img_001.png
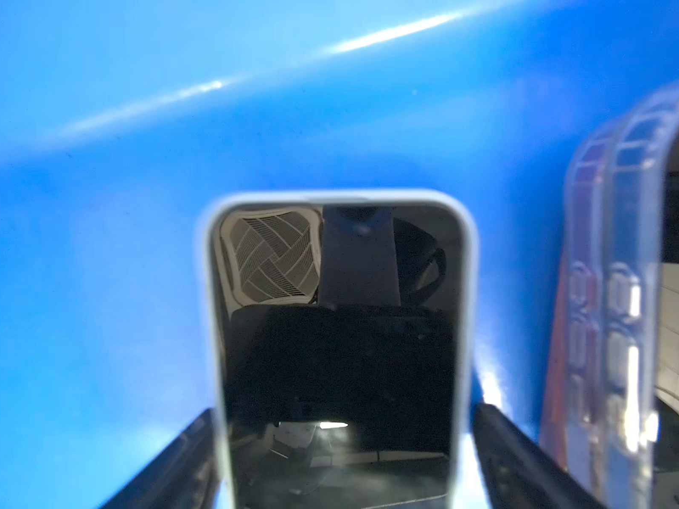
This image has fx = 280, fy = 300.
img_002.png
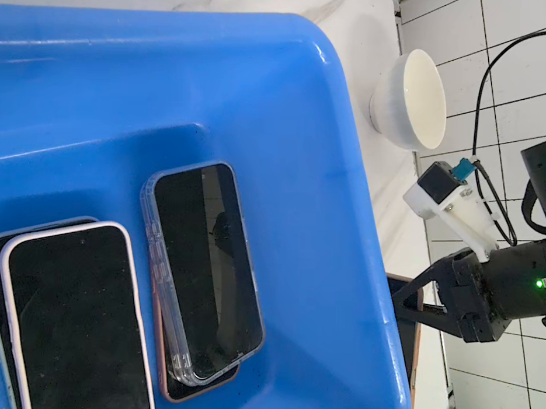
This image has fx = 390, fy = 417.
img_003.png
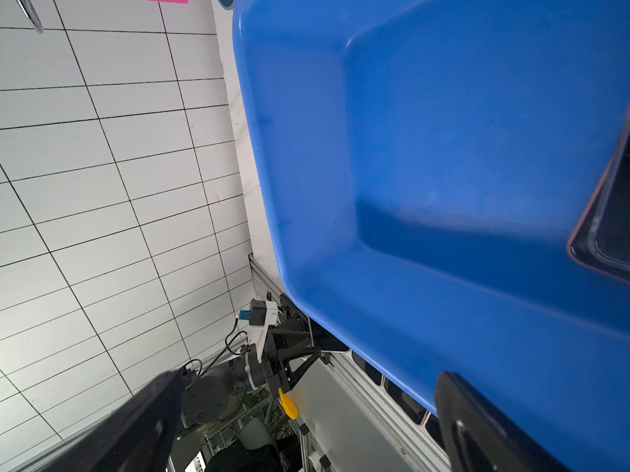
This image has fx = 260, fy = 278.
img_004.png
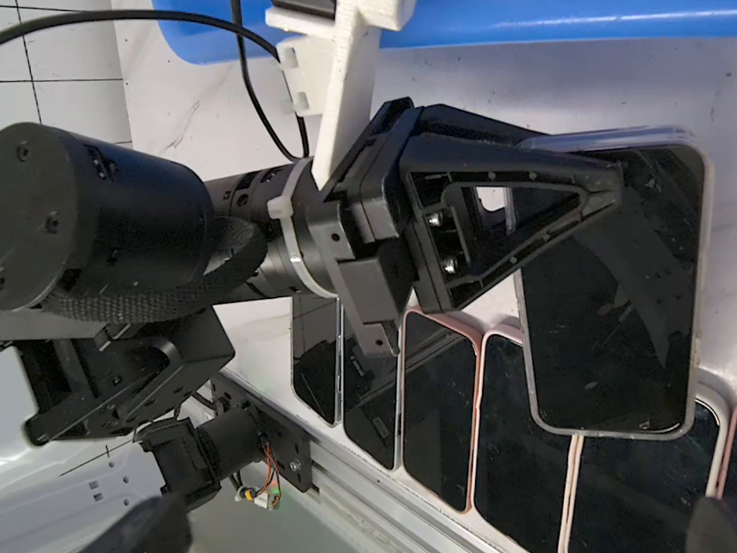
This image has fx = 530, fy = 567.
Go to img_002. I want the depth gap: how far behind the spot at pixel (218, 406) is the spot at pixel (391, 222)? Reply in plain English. The spot at pixel (391, 222) is 26.6 centimeters farther back.
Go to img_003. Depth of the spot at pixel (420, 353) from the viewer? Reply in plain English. The camera is 22.0 centimeters from the spot at pixel (420, 353).
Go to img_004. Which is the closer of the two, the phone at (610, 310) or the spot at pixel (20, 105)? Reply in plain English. The phone at (610, 310) is closer to the camera.
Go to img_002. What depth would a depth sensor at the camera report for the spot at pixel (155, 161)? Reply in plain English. 30.1 centimeters, roughly.
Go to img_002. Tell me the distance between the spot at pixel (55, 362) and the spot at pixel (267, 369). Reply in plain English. Around 19.6 centimeters.
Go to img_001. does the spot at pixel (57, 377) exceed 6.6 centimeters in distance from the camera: Yes.
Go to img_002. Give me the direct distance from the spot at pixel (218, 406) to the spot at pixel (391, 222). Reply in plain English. About 36.9 centimeters, straight-line.
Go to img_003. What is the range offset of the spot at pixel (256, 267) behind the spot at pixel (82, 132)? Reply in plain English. It's 30.5 centimeters farther away.
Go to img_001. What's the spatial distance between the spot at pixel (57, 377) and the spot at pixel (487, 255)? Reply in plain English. About 14.1 centimeters, straight-line.
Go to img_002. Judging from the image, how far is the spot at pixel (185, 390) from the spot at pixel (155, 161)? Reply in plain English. Best guess: 17.0 centimeters.
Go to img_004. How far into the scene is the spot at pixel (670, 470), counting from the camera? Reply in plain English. It's about 28.2 centimeters away.
